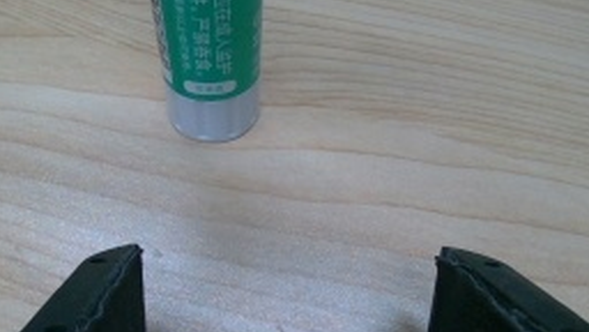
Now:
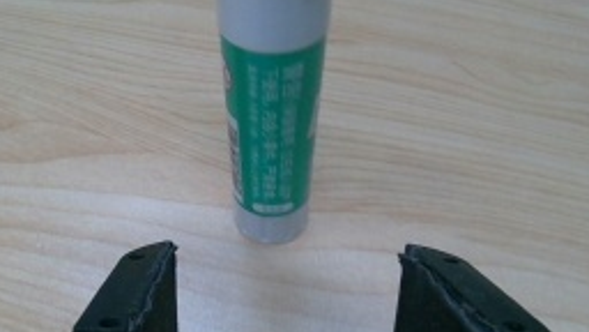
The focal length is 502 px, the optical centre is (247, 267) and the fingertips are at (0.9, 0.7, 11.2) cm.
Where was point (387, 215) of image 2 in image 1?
[357, 110]
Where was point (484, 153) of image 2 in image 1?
[475, 42]
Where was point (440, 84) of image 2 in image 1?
out of view
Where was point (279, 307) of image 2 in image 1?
[220, 217]
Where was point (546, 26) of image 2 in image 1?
out of view
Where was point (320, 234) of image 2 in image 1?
[274, 130]
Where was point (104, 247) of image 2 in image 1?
[2, 145]
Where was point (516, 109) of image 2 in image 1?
out of view
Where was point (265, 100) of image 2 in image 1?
out of view
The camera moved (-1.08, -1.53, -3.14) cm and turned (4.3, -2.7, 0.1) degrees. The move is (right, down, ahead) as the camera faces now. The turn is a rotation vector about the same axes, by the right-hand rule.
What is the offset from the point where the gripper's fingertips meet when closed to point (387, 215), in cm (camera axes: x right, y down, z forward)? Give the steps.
In image 1: (357, 110)
Lens distortion: small
Without the rotation = (357, 110) rotated by (-4.3, 2.7, -0.1) degrees = (379, 149)
Shift in y = 149 − 215 = -66 px
Pixels from centre = 149 − 267 = -118 px
Depth = (focal length × move down − pixels from centre × move ahead) ÷ shift = (502 × (-1.53) − (-118) × (-3.14)) ÷ (-66) = (-768.06 − 370.52) ÷ (-66) = -1138.58 ÷ (-66) = 17.3 cm
Right of the camera = (x − centre x) × depth ÷ focal length = (387 − 247) × 17.3 ÷ 502 = 4.8 cm
Down from the camera = (y − centre y) × depth ÷ focal length = (215 − 267) × 17.3 ÷ 502 = -1.8 cm
From the fingertips = (right, down, depth) − fingertips = (4.8, -1.8, 17.3) − (0.9, 0.7, 11.2) = (3.9, -2.5, 6.1) cm
Would the fingertips close on that exact spot? no
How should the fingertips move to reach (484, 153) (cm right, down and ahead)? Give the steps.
In image 1: (475, 42)
Lens distortion: small
Without the rotation = (475, 42) rotated by (-4.3, 2.7, -0.1) degrees = (496, 81)
Shift in y = 81 − 153 = -72 px
Pixels from centre = 81 − 267 = -186 px
Depth = (focal length × move down − pixels from centre × move ahead) ÷ shift = (502 × (-1.53) − (-186) × (-3.14)) ÷ (-72) = (-768.06 − 584.04) ÷ (-72) = -1352.1 ÷ (-72) = 18.8 cm
Right of the camera = (x − centre x) × depth ÷ focal length = (484 − 247) × 18.8 ÷ 502 = 8.9 cm
Down from the camera = (y − centre y) × depth ÷ focal length = (153 − 267) × 18.8 ÷ 502 = -4.3 cm
From the fingertips = (right, down, depth) − fingertips = (8.9, -4.3, 18.8) − (0.9, 0.7, 11.2) = (8.0, -5.0, 7.6) cm
Would the fingertips close on that exact spot? no
